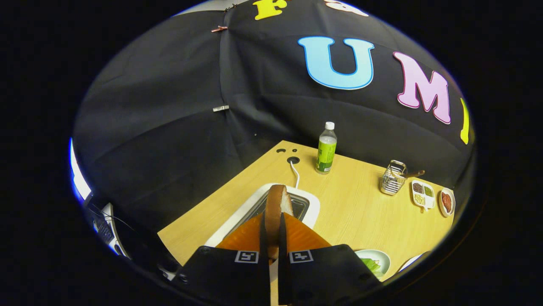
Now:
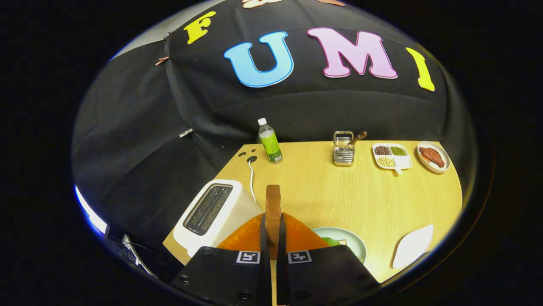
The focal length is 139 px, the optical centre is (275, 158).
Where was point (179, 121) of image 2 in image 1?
[217, 94]
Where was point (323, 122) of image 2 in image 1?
[374, 144]
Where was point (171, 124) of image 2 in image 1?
[207, 94]
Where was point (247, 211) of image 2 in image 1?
hidden
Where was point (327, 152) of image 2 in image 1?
[374, 177]
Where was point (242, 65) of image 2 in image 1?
[316, 58]
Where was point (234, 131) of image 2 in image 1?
[276, 122]
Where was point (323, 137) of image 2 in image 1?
[368, 157]
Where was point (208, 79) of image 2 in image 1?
[271, 59]
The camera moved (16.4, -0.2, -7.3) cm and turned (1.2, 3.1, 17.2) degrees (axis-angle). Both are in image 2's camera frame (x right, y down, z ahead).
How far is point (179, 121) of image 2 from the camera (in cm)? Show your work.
Same point in image 1: (217, 94)
Lens distortion: too large to triangulate
Depth by eye ~ 72.7 cm
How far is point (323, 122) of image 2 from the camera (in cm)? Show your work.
Same point in image 1: (374, 144)
Lens distortion: too large to triangulate
Depth by eye ~ 62.2 cm
